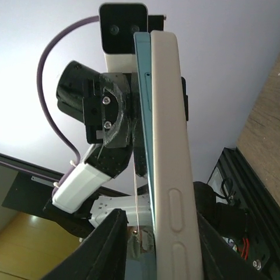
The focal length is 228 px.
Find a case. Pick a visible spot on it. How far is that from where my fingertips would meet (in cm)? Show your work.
Where the fingertips would meet: at (154, 222), depth ~ 9.5 cm
Case: at (169, 146), depth ~ 8.7 cm
Forward = object depth - fingertip depth = 8.7 - 9.5 = -0.8 cm
Right of the fingertips ~ 0.6 cm
Down from the fingertips ~ -3.2 cm
Total distance = sqrt(forward**2 + right**2 + down**2) = sqrt((-0.8)**2 + 0.6**2 + (-3.2)**2) = 3.4 cm
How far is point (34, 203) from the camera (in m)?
0.903
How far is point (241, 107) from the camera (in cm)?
67.7
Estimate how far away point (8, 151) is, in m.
0.798
